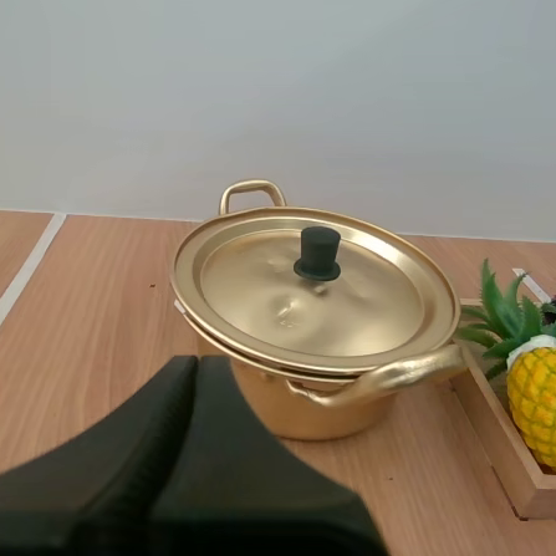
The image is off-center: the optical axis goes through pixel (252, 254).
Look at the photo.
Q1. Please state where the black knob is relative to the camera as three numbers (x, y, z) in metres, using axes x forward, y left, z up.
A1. 0.276, -0.037, 0.001

